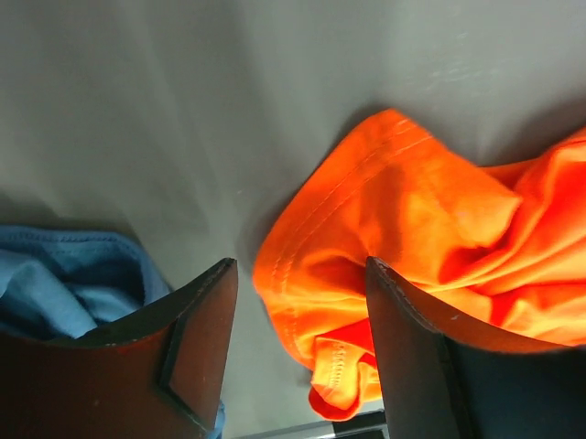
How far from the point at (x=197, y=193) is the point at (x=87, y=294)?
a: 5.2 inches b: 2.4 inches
b
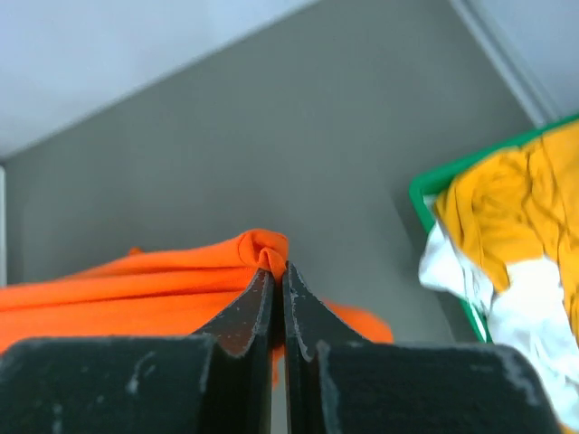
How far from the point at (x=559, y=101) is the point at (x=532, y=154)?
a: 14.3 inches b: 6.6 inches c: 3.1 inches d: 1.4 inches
b
